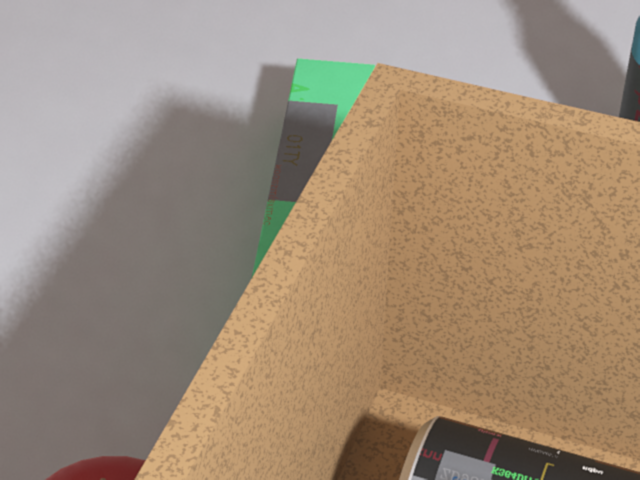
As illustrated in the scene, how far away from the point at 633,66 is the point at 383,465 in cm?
24.2

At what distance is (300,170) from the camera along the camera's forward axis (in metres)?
0.793

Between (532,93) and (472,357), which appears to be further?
(532,93)

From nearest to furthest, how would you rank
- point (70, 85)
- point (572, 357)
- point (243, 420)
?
point (243, 420) < point (572, 357) < point (70, 85)

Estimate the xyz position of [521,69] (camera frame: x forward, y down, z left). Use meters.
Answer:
(0.924, -0.097, -0.115)

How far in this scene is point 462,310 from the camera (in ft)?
2.242

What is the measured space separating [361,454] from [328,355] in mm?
101

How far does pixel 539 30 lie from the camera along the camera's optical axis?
37.53 inches

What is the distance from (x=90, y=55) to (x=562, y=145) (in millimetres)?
391

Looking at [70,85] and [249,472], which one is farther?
[70,85]

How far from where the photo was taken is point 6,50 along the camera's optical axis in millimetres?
927

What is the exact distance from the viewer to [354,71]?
856mm

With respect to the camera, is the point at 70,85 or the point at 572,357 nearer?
the point at 572,357

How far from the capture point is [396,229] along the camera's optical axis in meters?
0.667

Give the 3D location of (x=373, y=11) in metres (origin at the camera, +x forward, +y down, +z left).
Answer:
(0.964, -0.136, -0.032)

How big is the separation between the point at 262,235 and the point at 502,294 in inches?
5.38

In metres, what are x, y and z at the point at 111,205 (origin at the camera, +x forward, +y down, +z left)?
(0.827, -0.018, 0.107)

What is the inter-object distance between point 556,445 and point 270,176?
22.6 cm

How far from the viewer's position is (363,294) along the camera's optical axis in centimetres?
64.9

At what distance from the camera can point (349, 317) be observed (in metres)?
0.634

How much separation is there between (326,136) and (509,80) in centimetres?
15.0

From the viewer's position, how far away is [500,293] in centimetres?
67.0

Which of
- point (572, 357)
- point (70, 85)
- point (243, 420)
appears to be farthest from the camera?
point (70, 85)
